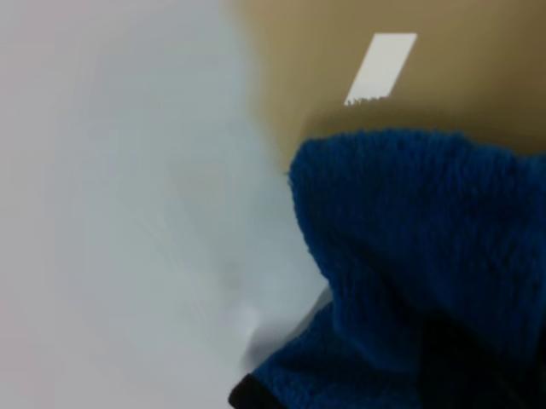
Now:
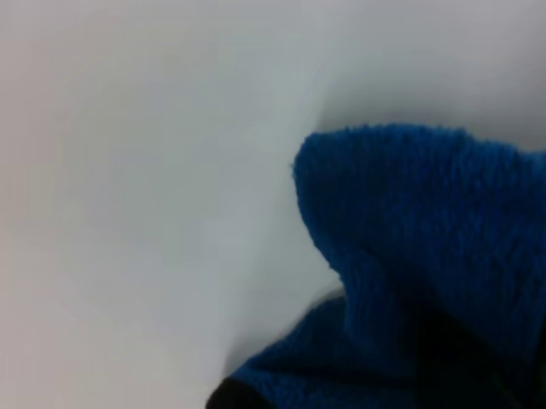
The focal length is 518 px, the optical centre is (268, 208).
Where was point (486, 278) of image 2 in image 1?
moved
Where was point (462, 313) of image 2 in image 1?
moved
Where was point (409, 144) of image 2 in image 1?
moved
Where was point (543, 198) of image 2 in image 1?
moved
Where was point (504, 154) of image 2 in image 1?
moved
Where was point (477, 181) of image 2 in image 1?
moved
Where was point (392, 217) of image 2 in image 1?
moved
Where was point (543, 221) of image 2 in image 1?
moved
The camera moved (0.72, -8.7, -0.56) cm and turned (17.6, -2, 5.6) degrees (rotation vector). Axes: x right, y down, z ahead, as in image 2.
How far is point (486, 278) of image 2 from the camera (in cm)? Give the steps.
In image 1: it moved, so can't triangulate
Estimated depth ≈ 11.0 cm
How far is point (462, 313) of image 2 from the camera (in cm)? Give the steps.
In image 1: it moved, so can't triangulate
Estimated depth ≈ 11.4 cm
